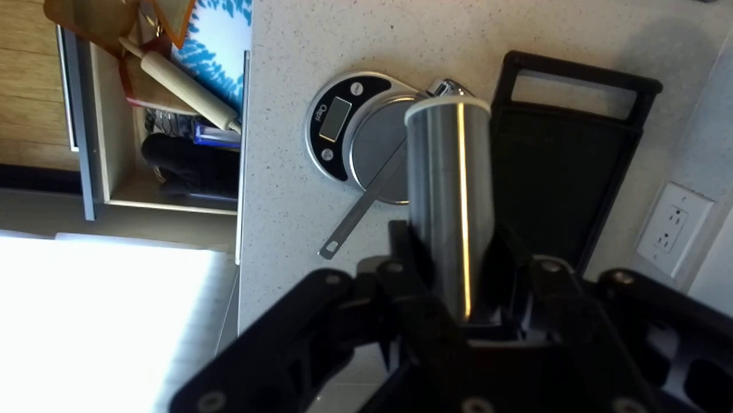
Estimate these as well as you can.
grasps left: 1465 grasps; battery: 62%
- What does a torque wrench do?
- It tightens a bolt or nut to a set amount of turning force.
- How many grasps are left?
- 1465 grasps
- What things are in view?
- There is a digital scale, a silver cylinder, a flat metal handle, a black board with a handle, a wall outlet, an open drawer with a rolling pin, and a black gripper.
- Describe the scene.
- The photo looks sideways at a pale speckled counter, with a black gripper near a silver cylinder in front. A digital scale and a black board lie on the counter near a wall outlet. An open drawer holds a rolling pin and other items above a wooden floor.
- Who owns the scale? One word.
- Unknown
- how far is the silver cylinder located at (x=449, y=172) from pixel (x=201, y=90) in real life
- 107.7 centimeters
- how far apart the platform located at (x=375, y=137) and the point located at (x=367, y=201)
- 8.5 centimeters
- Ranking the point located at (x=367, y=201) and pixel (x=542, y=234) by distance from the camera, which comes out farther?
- pixel (x=542, y=234)
